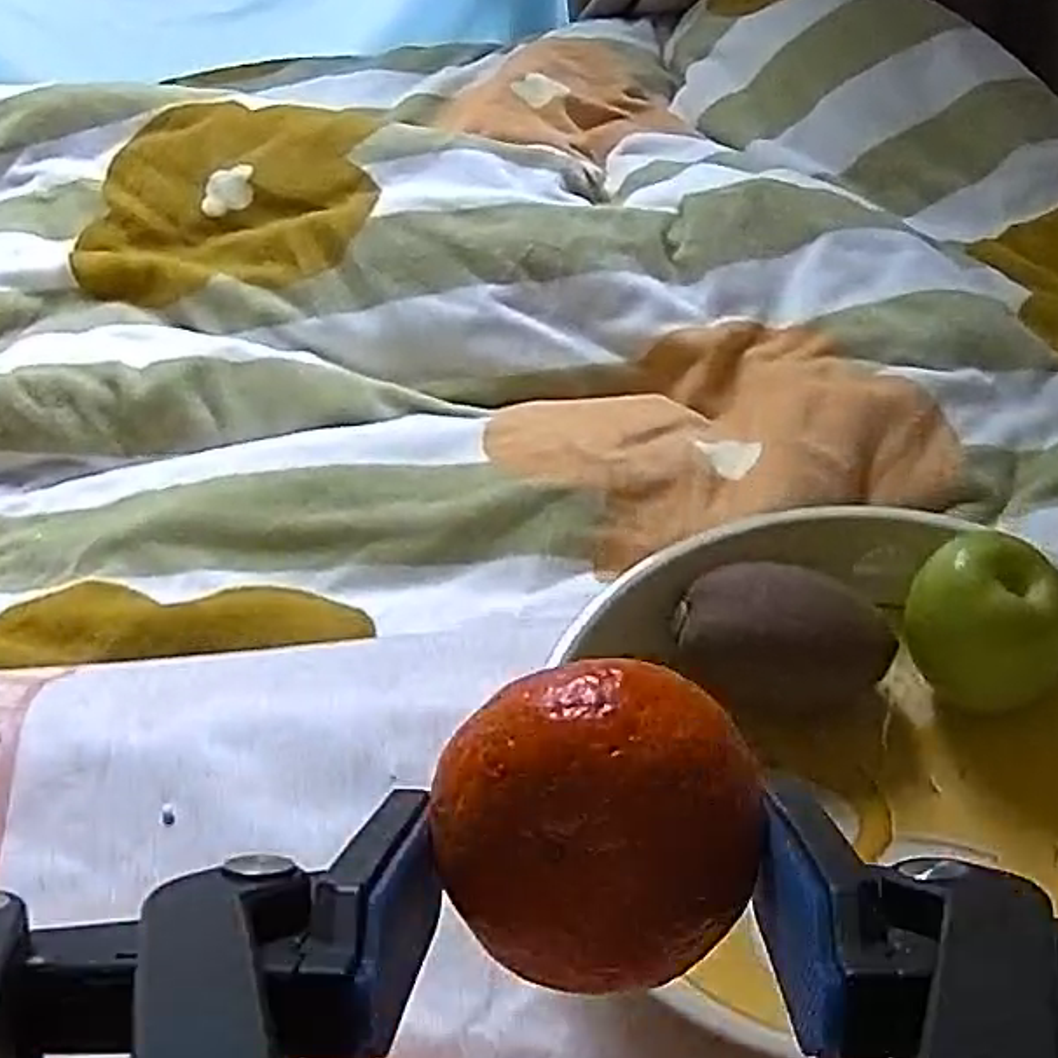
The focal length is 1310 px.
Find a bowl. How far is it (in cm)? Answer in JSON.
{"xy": [915, 781], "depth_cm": 37.5}
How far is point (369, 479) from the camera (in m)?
0.753
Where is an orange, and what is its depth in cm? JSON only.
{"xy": [596, 812], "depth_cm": 12.8}
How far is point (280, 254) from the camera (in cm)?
92.0
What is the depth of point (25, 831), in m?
0.371
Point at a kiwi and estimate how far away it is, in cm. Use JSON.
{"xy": [779, 639], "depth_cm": 37.6}
